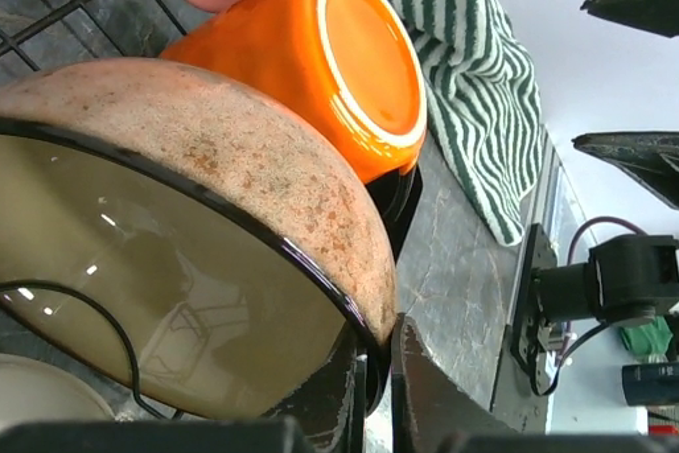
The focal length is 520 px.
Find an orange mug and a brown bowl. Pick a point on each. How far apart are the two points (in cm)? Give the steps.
Orange mug: pixel (316, 40), depth ≈ 16.9 cm
Brown bowl: pixel (143, 196), depth ≈ 17.1 cm
Offset across the image ≈ 7.7 cm
Depth offset = 17.1 − 16.9 = 0.2 cm
Straight-line distance = √(offset across the image² + depth offset²) = √(7.7² + 0.2²) = 7.7 cm
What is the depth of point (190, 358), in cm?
19.5
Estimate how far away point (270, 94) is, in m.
0.178
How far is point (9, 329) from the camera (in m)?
0.179
